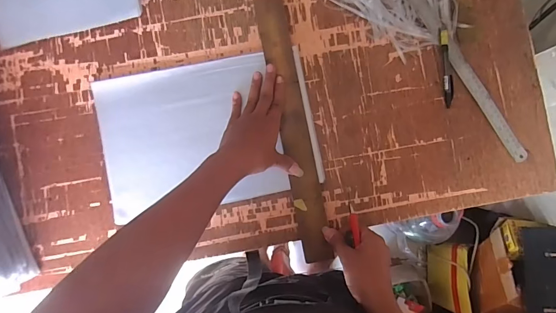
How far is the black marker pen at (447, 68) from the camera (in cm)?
58.2
